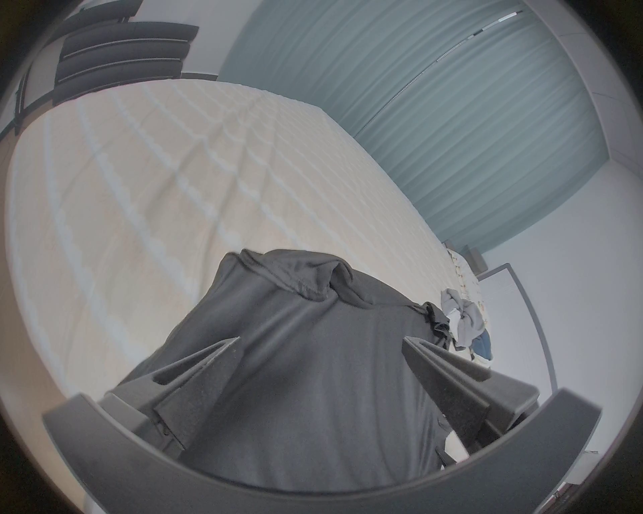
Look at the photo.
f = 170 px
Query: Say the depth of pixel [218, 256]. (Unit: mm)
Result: 168 mm
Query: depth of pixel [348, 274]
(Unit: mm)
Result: 212 mm
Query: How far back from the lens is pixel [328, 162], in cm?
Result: 48 cm
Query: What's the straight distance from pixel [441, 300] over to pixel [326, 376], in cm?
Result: 60 cm
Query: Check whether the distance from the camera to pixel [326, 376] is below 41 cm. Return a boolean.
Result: true
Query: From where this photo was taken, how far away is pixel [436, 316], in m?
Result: 0.39 m
